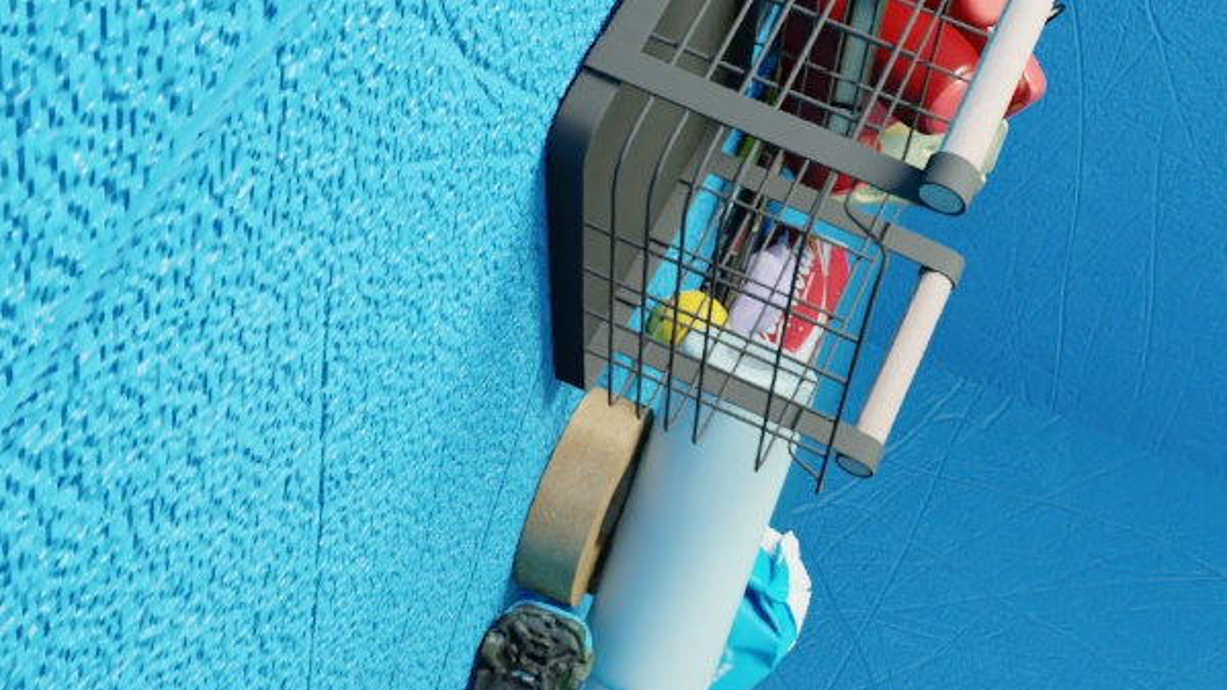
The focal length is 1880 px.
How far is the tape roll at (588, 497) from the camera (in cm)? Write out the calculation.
Endpoints: (619, 398), (542, 597)
Physical span ≈ 9.6 cm
Span in pixels = √((619 − 542)² + (597 − 398)²) = 213 px
Depth = focal length × physical span ÷ span in pixels = 1880 × 9.6 ÷ 213 = 84.7 cm
